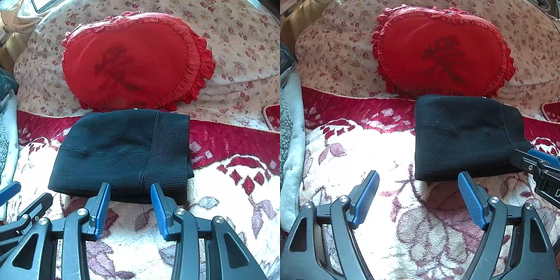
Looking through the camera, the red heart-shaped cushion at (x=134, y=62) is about 27 centimeters away.
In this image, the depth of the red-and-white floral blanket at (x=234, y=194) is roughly 15 centimeters.
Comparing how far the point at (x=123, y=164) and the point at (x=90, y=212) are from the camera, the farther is the point at (x=123, y=164).
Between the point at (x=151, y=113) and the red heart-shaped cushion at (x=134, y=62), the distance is 16 centimeters.
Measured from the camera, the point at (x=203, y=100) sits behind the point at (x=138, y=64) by 9 centimeters.
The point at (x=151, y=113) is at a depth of 20 centimeters.
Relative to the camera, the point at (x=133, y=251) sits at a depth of 13 centimeters.
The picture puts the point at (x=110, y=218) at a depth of 16 centimeters.
